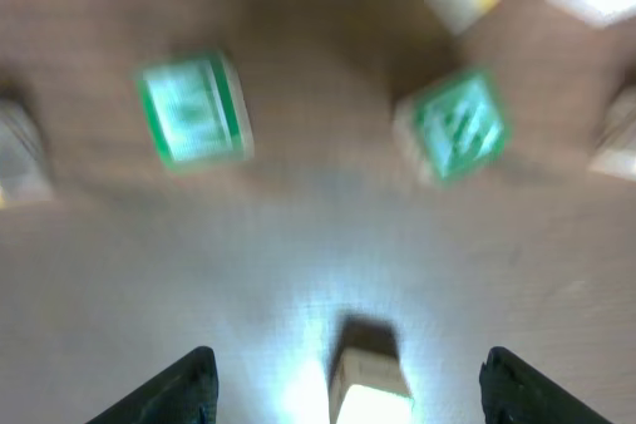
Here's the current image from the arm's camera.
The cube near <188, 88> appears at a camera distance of 140 millimeters.
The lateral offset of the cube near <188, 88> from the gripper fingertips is 54 millimeters to the left.
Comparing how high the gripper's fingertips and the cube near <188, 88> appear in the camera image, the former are lower.
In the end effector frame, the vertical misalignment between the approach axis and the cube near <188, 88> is 53 millimeters up.
